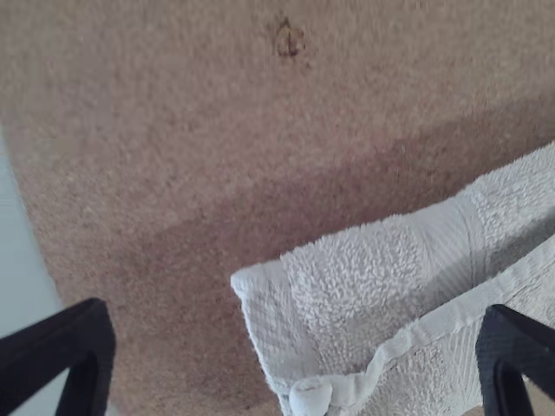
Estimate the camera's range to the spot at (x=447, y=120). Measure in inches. 6.8
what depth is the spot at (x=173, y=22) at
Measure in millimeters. 155
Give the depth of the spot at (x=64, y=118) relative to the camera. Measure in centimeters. 16.0
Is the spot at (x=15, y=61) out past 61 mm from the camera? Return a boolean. True
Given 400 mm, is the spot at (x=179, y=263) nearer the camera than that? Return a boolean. True
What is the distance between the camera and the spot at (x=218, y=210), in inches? 6.8
